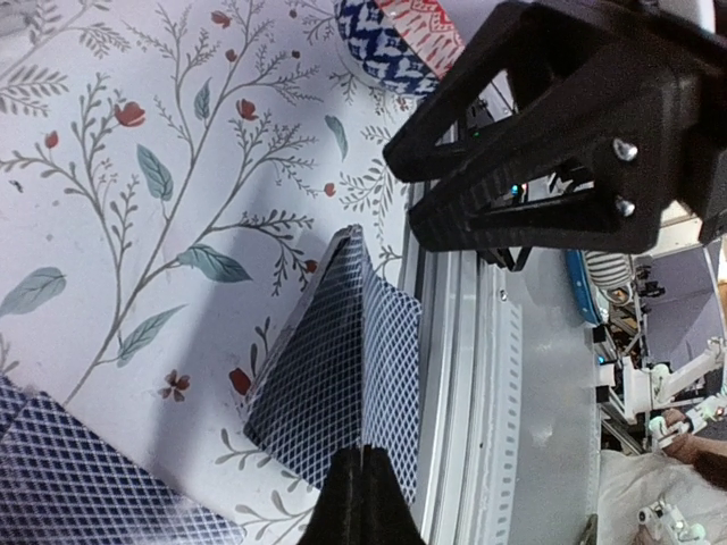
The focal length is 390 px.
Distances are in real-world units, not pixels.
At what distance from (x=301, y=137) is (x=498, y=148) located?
0.119 m

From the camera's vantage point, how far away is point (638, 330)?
2263 mm

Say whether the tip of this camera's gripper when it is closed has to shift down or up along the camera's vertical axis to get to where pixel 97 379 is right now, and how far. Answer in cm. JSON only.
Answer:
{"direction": "up", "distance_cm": 1.8}

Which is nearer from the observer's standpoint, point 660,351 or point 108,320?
point 108,320

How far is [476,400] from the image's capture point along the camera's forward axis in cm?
24.6

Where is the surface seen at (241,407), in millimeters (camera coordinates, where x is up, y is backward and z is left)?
(-50, -129, 43)

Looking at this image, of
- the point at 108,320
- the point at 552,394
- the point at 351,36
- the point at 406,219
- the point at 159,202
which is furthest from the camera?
the point at 552,394

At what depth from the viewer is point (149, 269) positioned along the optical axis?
4.58 inches

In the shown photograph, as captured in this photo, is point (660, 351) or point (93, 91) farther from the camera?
point (660, 351)

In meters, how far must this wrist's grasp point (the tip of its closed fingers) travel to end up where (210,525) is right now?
0.061

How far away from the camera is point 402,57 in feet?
0.593

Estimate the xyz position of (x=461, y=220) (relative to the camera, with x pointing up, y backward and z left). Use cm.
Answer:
(1.3, -10.2, -2.8)

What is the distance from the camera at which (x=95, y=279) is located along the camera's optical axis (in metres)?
0.102

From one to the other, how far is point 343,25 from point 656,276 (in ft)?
11.414

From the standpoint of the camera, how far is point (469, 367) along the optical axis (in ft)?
0.815

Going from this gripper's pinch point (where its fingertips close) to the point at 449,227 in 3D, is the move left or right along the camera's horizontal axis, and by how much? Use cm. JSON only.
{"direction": "right", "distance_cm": 2.4}

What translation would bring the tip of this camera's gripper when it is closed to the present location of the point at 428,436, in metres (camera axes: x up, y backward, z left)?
(-0.043, -0.108, -0.038)

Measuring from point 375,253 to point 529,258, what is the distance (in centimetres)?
25.7

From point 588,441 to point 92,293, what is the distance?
632mm

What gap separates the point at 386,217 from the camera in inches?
8.63

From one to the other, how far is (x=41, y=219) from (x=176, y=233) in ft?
0.160

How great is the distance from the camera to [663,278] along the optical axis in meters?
2.560

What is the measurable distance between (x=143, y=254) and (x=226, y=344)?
0.043m

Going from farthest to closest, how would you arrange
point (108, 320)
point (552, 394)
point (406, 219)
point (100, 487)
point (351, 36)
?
point (552, 394) → point (406, 219) → point (351, 36) → point (108, 320) → point (100, 487)

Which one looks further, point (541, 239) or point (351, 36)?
point (351, 36)

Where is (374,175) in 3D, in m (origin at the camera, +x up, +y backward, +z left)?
(0.053, -0.219, -0.008)

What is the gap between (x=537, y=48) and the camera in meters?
0.112
